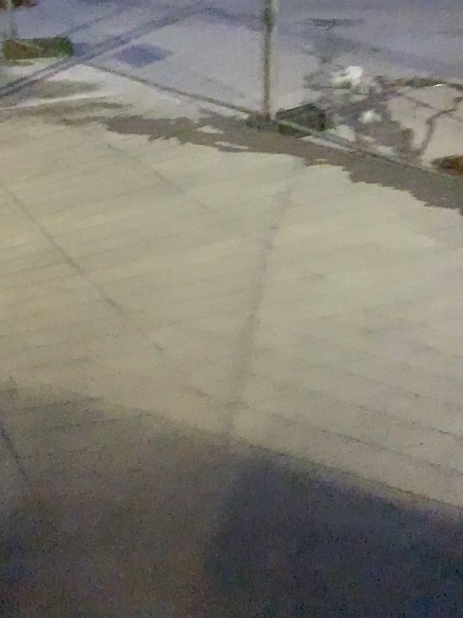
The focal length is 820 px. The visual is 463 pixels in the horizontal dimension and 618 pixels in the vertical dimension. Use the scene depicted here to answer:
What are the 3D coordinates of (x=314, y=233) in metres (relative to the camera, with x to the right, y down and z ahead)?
(0.40, -0.36, 3.92)

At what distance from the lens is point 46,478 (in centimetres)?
227

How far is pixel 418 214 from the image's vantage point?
413cm

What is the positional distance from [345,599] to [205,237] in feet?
7.55

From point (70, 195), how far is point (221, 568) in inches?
118

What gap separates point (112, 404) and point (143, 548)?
675 mm

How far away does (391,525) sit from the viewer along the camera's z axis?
6.78 feet

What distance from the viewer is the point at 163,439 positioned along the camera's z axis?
95.3 inches

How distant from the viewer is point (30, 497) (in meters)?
2.19

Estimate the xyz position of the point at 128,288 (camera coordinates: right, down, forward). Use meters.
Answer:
(-0.43, -0.09, 3.41)

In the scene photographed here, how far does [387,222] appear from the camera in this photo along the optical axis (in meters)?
4.03

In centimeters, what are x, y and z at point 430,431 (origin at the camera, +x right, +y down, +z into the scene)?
(59, 36, 243)

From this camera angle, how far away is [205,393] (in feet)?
8.68

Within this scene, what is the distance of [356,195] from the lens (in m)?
4.41

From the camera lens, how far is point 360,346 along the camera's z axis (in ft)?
9.52
